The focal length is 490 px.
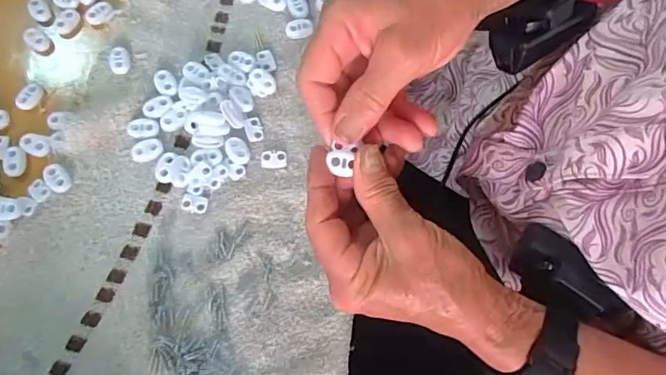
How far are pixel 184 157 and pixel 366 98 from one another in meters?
0.148

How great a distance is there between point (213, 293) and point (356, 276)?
4.41 inches

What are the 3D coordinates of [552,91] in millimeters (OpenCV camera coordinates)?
(148, -65, 334)

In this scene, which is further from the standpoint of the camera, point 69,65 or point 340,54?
point 69,65

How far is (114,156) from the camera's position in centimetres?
35.6

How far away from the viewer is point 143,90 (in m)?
0.372

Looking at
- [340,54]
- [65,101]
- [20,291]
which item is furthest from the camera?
[65,101]

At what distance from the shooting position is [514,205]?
0.335 m

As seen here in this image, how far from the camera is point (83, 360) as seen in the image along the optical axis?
1.037 ft

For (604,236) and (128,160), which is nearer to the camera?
(604,236)

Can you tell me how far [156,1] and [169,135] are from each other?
0.120m

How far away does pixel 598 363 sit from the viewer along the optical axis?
277 mm

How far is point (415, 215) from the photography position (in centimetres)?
27.7

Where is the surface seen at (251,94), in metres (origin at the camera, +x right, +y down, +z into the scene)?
(-0.061, -0.071, 0.372)

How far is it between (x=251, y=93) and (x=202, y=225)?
10.6cm

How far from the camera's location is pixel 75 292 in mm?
328

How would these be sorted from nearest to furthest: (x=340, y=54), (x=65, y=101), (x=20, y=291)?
(x=340, y=54) < (x=20, y=291) < (x=65, y=101)

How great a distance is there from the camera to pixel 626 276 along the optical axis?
0.893 ft

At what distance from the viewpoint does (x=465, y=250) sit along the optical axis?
0.283 metres

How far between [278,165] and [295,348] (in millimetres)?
127

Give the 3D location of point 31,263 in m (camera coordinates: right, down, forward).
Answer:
(-0.204, 0.051, 0.332)

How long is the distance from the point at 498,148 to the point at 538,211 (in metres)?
0.050

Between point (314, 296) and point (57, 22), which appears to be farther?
point (57, 22)
